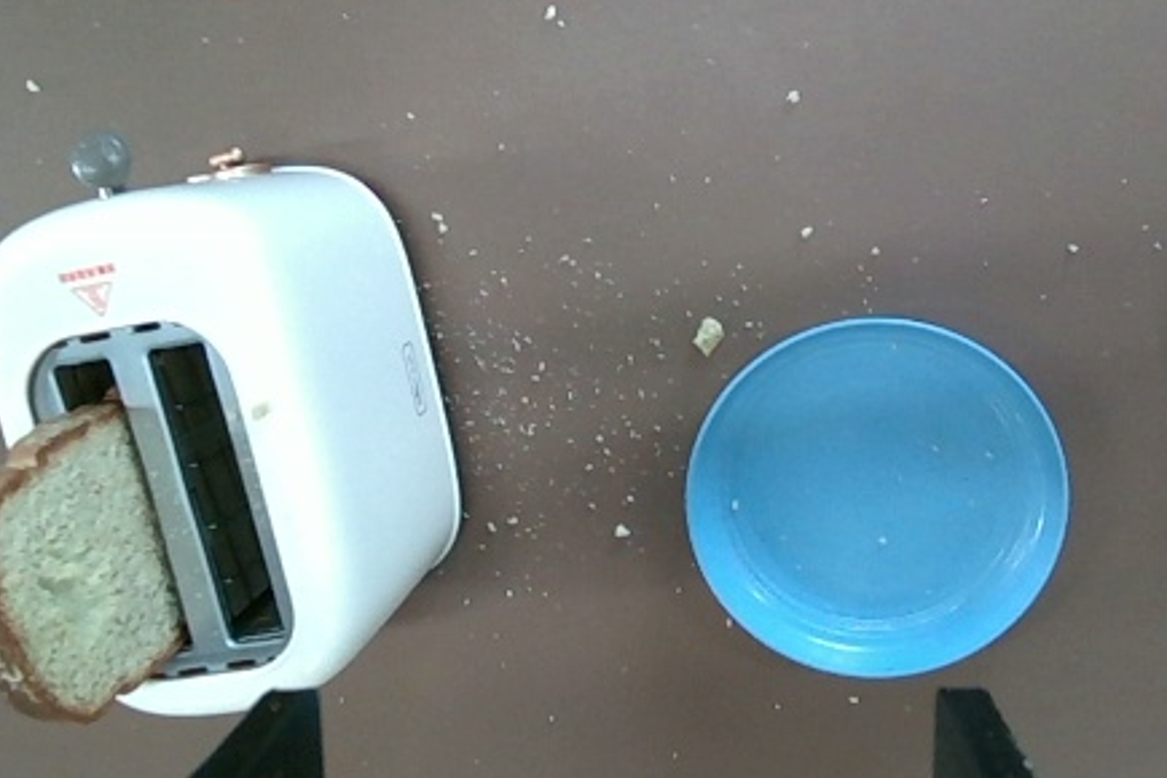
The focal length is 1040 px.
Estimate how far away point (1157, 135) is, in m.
0.519
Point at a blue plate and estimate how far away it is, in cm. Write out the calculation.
Position in the image: (878, 468)
Opposite edges: (688, 498), (1069, 498)
Apparent size = 1069 - 688 = 381 px
Physical size: about 19.8 cm
Distance = focal length * physical size / apparent size = 1040 * 19.8 / 381 = 54.0 cm
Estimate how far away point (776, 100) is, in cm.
53.0
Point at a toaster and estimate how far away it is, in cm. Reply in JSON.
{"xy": [240, 299], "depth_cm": 40.5}
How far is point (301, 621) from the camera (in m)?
0.426
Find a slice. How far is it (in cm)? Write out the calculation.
Position in the image: (65, 607)
Opposite edges: (20, 440), (96, 714)
Apparent size = sqrt((96 - 20)^2 + (714 - 440)^2) = 284 px
Physical size: about 10.8 cm
Distance = focal length * physical size / apparent size = 1040 * 10.8 / 284 = 39.5 cm
